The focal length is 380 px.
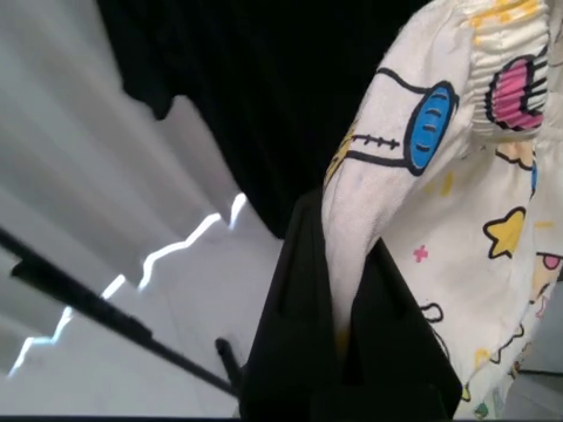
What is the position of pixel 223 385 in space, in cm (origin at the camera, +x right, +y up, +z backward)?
(-14.1, -43.3, -94.7)

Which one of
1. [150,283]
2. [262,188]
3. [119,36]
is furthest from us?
[150,283]

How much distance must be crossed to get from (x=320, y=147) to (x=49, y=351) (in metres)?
1.346

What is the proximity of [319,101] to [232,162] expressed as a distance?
237 millimetres

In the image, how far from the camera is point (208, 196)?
1389 mm

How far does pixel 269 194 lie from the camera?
742 millimetres

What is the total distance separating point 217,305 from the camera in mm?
1303

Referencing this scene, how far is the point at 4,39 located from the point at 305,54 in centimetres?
78.2

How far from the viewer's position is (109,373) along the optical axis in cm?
125.9

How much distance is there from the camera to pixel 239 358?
116.5 centimetres

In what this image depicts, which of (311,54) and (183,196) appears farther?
(183,196)

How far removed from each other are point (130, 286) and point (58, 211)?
0.398m

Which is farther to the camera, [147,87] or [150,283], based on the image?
[150,283]

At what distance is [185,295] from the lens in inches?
53.78

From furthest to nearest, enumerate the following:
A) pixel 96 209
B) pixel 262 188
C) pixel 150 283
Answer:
pixel 150 283
pixel 96 209
pixel 262 188

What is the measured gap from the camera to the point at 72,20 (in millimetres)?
913

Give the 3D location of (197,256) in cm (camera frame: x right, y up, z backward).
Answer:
(-31.0, -17.1, -144.8)

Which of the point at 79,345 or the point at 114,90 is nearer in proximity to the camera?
the point at 114,90

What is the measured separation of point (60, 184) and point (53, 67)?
0.336 metres

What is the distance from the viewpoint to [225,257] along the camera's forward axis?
140.6cm

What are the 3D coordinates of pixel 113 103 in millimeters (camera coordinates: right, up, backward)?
(-461, 296, -1068)

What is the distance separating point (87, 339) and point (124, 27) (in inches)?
46.84

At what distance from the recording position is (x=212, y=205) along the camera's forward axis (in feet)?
4.732
